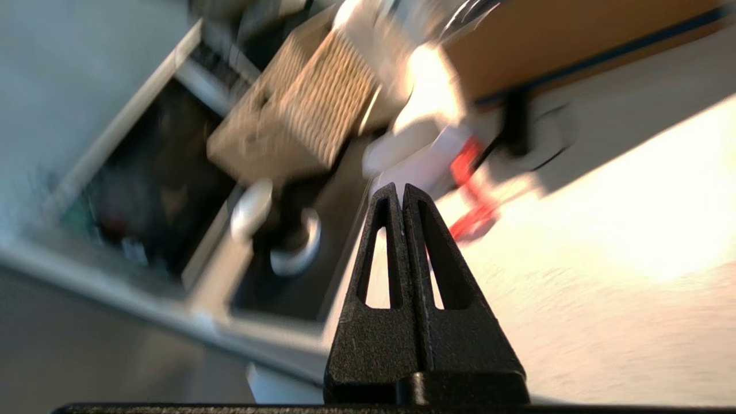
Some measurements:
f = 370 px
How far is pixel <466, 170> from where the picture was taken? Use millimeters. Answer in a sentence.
Pixel <466, 170> is at a depth of 512mm.
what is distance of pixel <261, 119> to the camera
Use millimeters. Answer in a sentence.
The depth of pixel <261, 119> is 722mm.
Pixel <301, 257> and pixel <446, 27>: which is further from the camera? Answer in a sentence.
Checking pixel <301, 257> against pixel <446, 27>, the farther from the camera turns out to be pixel <301, 257>.
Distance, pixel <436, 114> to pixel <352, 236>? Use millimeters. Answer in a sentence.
The 3D distance between pixel <436, 114> and pixel <352, 236> comes to 231mm.
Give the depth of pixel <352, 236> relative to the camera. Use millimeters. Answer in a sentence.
The image puts pixel <352, 236> at a depth of 597mm.
